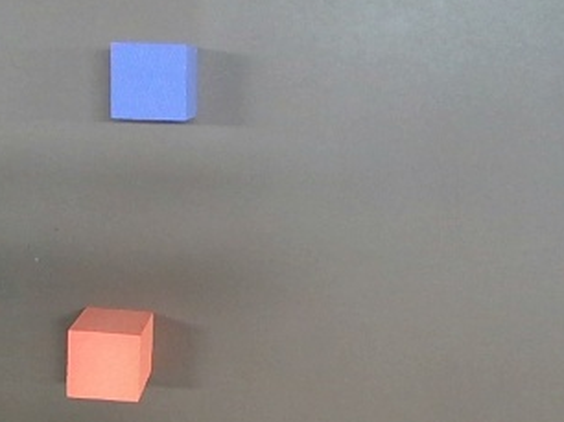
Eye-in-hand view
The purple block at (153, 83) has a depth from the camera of 55.8 cm.
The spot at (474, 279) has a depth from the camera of 64.4 cm.
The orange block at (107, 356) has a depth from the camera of 60.7 cm.
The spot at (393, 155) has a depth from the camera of 62.3 cm.
